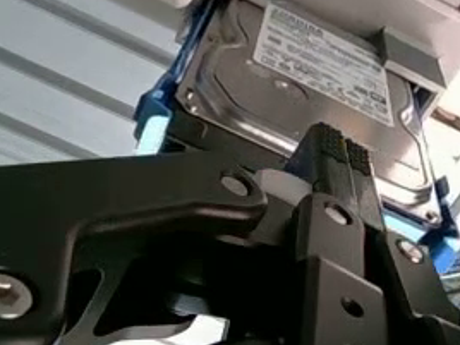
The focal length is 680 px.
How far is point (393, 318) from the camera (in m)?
0.110
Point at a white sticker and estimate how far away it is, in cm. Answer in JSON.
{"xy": [294, 47], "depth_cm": 28.7}
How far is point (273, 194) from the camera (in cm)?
13.0
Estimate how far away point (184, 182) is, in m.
0.108
